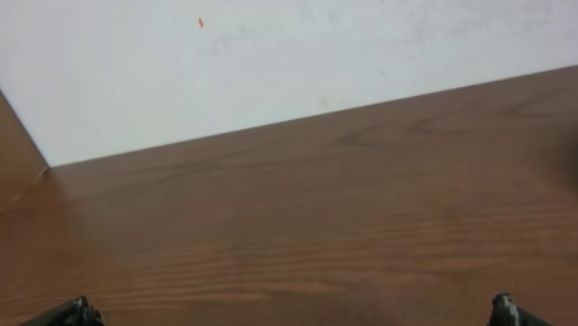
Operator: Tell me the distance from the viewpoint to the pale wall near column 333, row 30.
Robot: 559 millimetres.
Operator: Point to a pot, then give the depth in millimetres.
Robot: No pot in view, so I can't say.
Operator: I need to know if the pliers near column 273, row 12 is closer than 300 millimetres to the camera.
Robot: I can't spot any pliers.
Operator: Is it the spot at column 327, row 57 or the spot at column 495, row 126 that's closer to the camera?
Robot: The spot at column 495, row 126.
